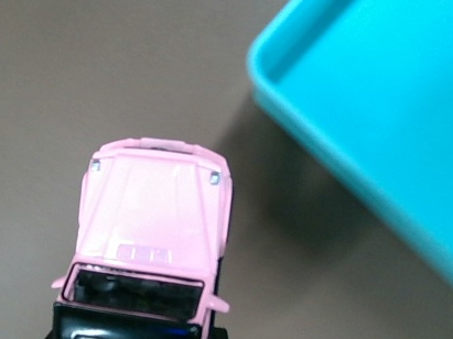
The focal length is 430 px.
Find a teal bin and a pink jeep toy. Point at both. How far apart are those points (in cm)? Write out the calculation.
Teal bin: at (386, 66), depth ≈ 28.7 cm
Pink jeep toy: at (136, 304), depth ≈ 12.2 cm
Difference in the image plane ≈ 19.7 cm
Depth difference = 28.7 - 12.2 = 16.5 cm
Straight-line distance = sqrt(difference in the image plane^2 + depth difference^2) = sqrt(19.7^2 + 16.5^2) = 25.7 cm
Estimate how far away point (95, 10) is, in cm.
29.0
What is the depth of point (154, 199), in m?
0.14
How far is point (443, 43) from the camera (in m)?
0.28
